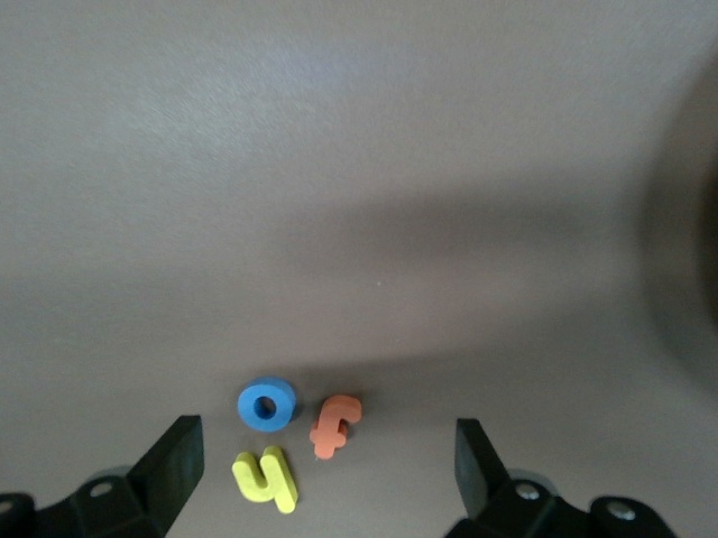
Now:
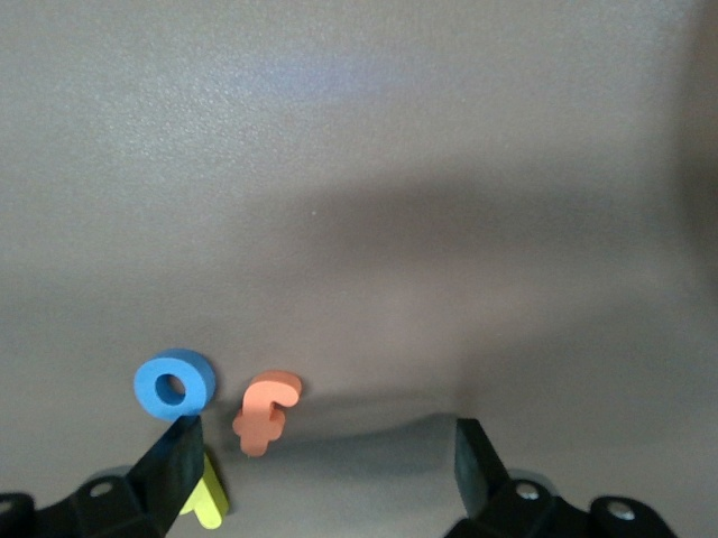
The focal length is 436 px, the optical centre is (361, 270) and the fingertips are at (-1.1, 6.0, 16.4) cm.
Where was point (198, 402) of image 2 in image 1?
[285, 417]
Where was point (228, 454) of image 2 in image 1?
[301, 455]
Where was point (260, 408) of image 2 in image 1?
[331, 423]
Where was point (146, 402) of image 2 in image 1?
[247, 419]
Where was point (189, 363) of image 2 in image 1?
[277, 387]
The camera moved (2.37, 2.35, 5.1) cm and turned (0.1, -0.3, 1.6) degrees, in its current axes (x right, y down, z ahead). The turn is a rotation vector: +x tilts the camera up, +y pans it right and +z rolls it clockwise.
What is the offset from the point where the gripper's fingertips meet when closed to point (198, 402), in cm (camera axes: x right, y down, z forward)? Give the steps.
Match in image 1: (285, 417)
Lens distortion: small
Without the rotation = (285, 417) rotated by (-0.1, 0.3, -1.6) degrees = (291, 420)
Shift in x = 291 - 198 = 93 px
Pixels from centre = 291 - 361 = -70 px
Depth = (focal length * move right - pixels from centre * move ahead) / shift = (436 * 2.37 - (-70) * 5.1) / 93 = (1033.32 - (-357)) / 93 = 1390.32 / 93 = 14.9 cm
Right of the camera = (x - centre x) * depth / focal length = (198 - 361) * 14.9 / 436 = -5.6 cm
Down from the camera = (y - centre y) * depth / focal length = (402 - 270) * 14.9 / 436 = 4.5 cm
From the fingertips = (right, down, depth) - fingertips = (-5.6, 4.5, 14.9) - (-1.1, 6.0, 16.4) = (-4.5, -1.5, -1.5) cm
Between the fingers? maybe
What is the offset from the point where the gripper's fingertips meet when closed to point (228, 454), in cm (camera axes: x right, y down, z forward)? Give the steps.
Match in image 1: (301, 455)
Lens distortion: small
Without the rotation = (301, 455) rotated by (-0.1, 0.3, -1.6) degrees = (308, 457)
Shift in x = 308 - 228 = 80 px
Pixels from centre = 308 - 361 = -53 px
Depth = (focal length * move right - pixels from centre * move ahead) / shift = (436 * 2.37 - (-53) * 5.1) / 80 = (1033.32 - (-270.3)) / 80 = 1303.62 / 80 = 16.3 cm
Right of the camera = (x - centre x) * depth / focal length = (228 - 361) * 16.3 / 436 = -5.0 cm
Down from the camera = (y - centre y) * depth / focal length = (454 - 270) * 16.3 / 436 = 6.9 cm
From the fingertips = (right, down, depth) - fingertips = (-5.0, 6.9, 16.3) - (-1.1, 6.0, 16.4) = (-3.9, 0.9, -0.1) cm
Between the fingers? maybe
